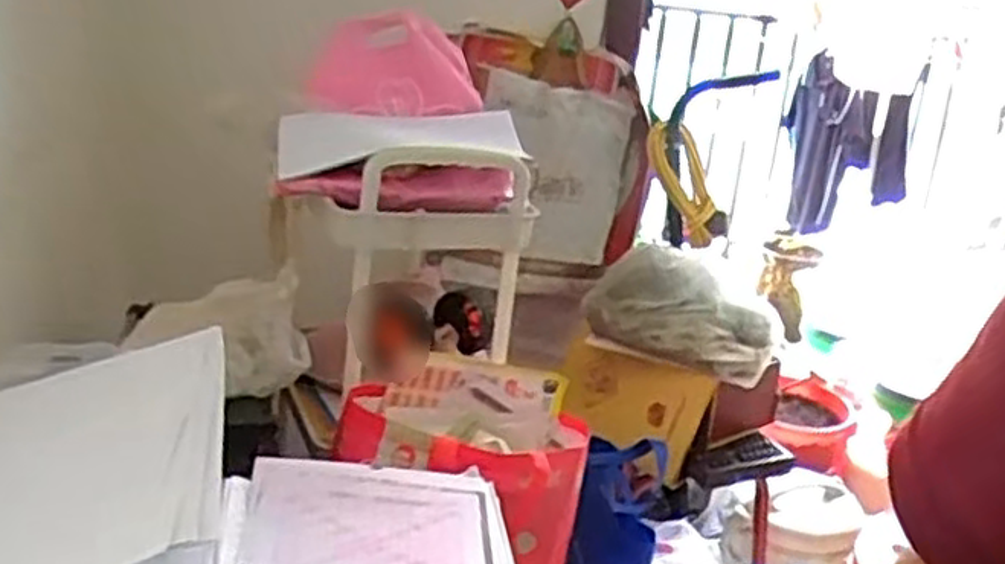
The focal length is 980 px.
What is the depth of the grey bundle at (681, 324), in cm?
158.2
